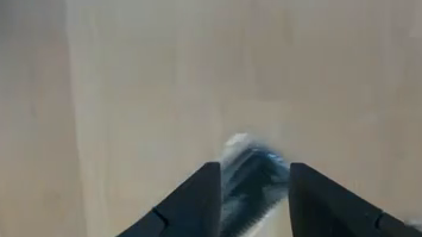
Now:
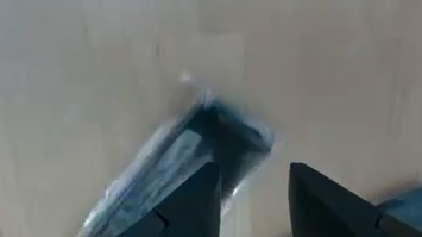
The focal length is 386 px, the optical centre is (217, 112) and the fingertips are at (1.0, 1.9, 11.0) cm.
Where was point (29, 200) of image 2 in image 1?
[111, 207]
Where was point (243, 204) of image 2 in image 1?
[271, 225]
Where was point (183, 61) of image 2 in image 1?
[238, 117]
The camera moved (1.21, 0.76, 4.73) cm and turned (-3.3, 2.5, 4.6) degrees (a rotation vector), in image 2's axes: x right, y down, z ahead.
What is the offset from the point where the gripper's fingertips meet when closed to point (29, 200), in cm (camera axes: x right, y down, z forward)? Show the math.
In image 1: (111, 207)
Lens distortion: small
Corrected for the turn = (111, 207) rotated by (3.3, -2.5, -4.6) degrees = (101, 194)
Parallax in x = 101 − 29 = 72 px
Pixels from centre = 101 − 217 = -116 px
Depth = (focal length × move right − pixels from centre × move ahead) / parallax = (386 × 1.21 − (-116) × 4.73) / 72 = (467.06 − (-548.68)) / 72 = 1015.74 / 72 = 14.1 cm
Right of the camera = (x − centre x) × depth / focal length = (29 − 217) × 14.1 / 386 = -6.9 cm
Down from the camera = (y − centre y) × depth / focal length = (200 − 112) × 14.1 / 386 = 3.2 cm
Offset = (right, down, depth) − fingertips = (-6.9, 3.2, 14.1) − (1.0, 1.9, 11.0) = (-7.9, 1.3, 3.1) cm
Would the fingertips close on that exact spot? no
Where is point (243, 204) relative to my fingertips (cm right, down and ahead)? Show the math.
In image 1: (271, 225)
Lens distortion: small
Corrected for the turn = (271, 225) rotated by (3.3, -2.5, -4.6) degrees = (261, 197)
Parallax in x = 261 − 243 = 18 px
Pixels from centre = 261 − 217 = 44 px
Depth = (focal length × move right − pixels from centre × move ahead) / parallax = (386 × 1.21 − 44 × 4.73) / 18 = (467.06 − 208.12) / 18 = 258.94 / 18 = 14.4 cm
Right of the camera = (x − centre x) × depth / focal length = (243 − 217) × 14.4 / 386 = 1.0 cm
Down from the camera = (y − centre y) × depth / focal length = (204 − 112) × 14.4 / 386 = 3.4 cm
Offset = (right, down, depth) − fingertips = (1.0, 3.4, 14.4) − (1.0, 1.9, 11.0) = (0.0, 1.5, 3.4) cm
Would the fingertips close on that exact spot? no
